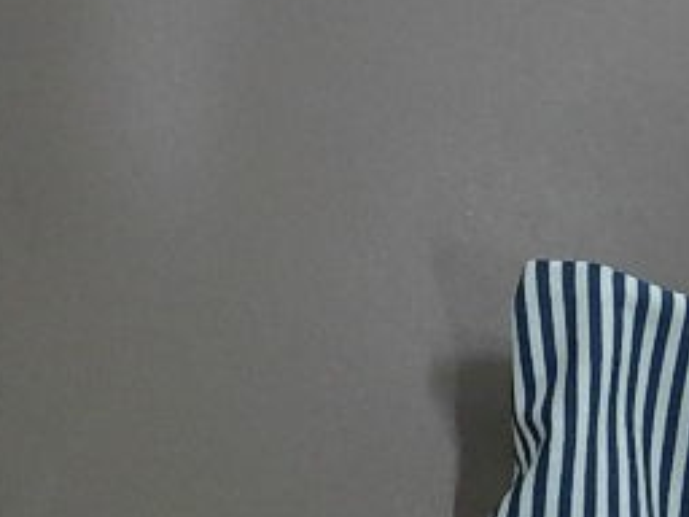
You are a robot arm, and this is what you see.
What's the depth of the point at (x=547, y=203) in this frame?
374 mm
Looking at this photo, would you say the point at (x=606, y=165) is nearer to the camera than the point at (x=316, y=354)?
Nope
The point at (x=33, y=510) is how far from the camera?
277 mm
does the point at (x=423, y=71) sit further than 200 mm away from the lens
Yep
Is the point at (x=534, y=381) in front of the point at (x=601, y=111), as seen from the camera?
Yep
